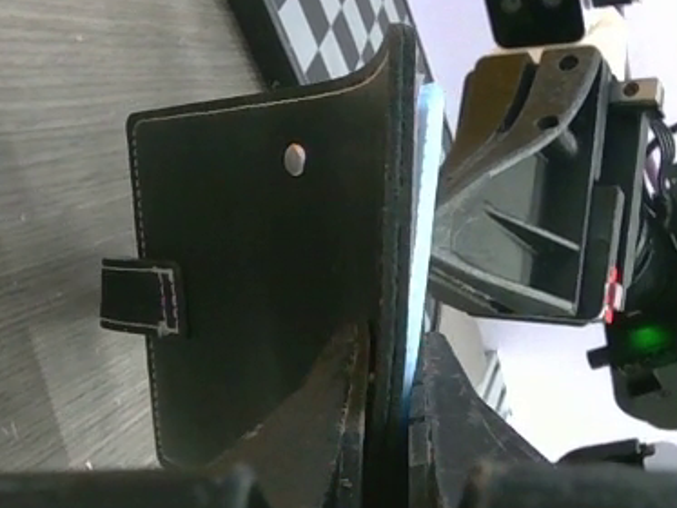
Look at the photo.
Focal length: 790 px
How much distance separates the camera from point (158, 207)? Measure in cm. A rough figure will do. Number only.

19

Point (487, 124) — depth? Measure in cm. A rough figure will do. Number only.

28

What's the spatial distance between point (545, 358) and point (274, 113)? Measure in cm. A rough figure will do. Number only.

74

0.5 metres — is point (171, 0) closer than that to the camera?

yes

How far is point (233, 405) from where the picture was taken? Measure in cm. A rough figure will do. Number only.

18

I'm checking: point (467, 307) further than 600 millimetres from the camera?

no

